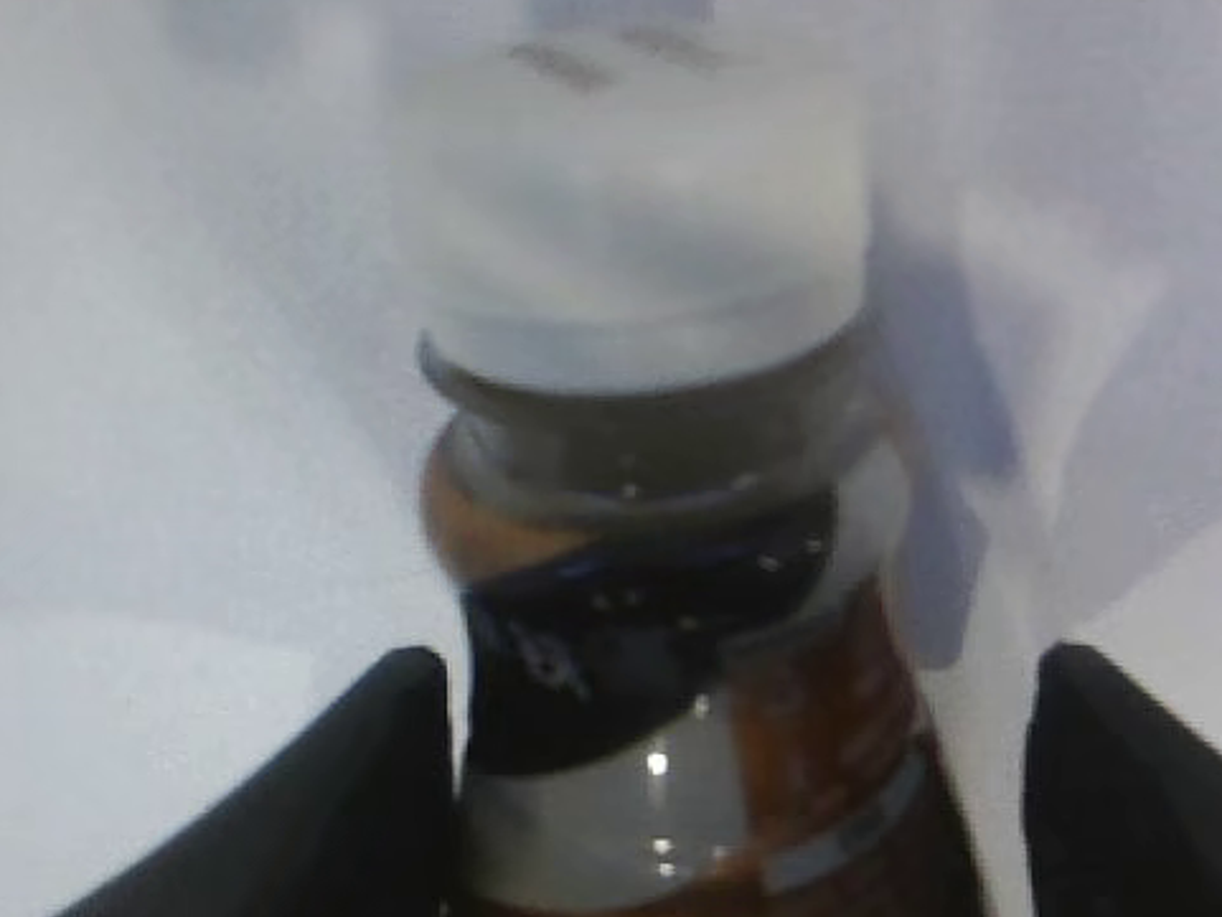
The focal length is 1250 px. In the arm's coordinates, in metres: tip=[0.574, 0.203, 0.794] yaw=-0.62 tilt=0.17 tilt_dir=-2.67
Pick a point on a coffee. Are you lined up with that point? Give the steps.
Coffee: at (669, 730)
Going straight down, the gripper lands at: (741, 737)
Error right in the picture ~ -0.003 m
Error up in the picture ~ 0.025 m
Picture right, in the arm's axes = (cos(yaw), sin(yaw)) = (cos(-0.62), sin(-0.62)) = (0.814, -0.581)
Picture up, in the arm's axes = (-sin(yaw), cos(yaw)) = (0.581, 0.814)
Move = error right * picture right + error up * picture up = -0.003 * (0.814, -0.581) + 0.025 * (0.581, 0.814) = (0.012, 0.022) m
Goal = tip + move = (0.574, 0.203) + (0.012, 0.022) = (0.586, 0.225) m
Length of the move = sqrt(0.012**2 + 0.022**2) = 0.025 m
Lined up (within 0.02 m)? 0.025 >= 0.02, so no
